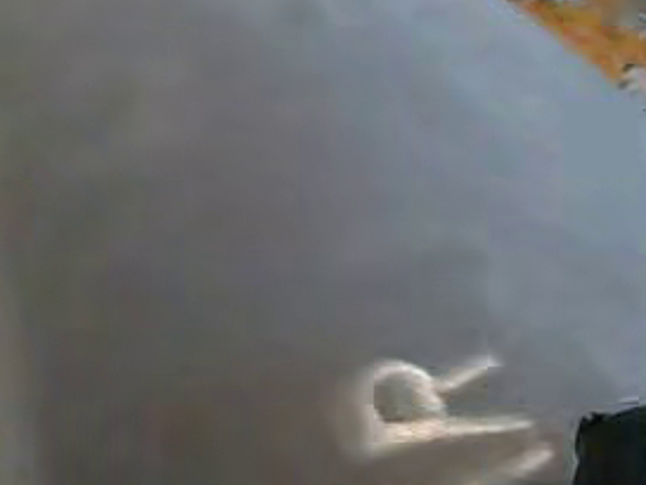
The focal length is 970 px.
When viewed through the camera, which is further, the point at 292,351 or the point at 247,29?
the point at 247,29

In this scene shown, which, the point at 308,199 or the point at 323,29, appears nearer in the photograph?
the point at 308,199

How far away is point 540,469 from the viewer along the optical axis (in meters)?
0.116

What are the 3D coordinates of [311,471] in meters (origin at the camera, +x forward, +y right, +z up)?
(0.118, -0.002, -0.028)

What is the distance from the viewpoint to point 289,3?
221mm

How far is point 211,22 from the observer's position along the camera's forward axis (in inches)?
8.30

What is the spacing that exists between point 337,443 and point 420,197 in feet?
0.189

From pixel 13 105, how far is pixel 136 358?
0.082 metres

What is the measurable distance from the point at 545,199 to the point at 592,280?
0.073 feet

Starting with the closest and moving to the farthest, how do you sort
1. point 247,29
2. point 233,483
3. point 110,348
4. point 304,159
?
point 233,483 < point 110,348 < point 304,159 < point 247,29

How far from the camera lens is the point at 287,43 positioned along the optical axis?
0.680 feet

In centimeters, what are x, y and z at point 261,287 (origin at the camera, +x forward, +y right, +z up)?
(14.6, -1.0, -0.7)

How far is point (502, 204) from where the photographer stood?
0.167 m

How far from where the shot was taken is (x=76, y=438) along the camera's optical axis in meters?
0.134

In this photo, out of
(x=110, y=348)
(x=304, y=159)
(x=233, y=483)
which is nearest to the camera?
(x=233, y=483)

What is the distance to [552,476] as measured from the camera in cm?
11.5

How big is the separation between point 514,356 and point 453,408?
0.050 feet

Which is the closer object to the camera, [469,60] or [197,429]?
[197,429]

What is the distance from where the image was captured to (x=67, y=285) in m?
0.162

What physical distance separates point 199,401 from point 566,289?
0.187 ft

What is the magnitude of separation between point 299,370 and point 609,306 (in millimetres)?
49

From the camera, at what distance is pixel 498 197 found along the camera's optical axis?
169 mm

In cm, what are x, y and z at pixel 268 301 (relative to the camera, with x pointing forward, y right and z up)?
(14.3, -0.8, -0.9)
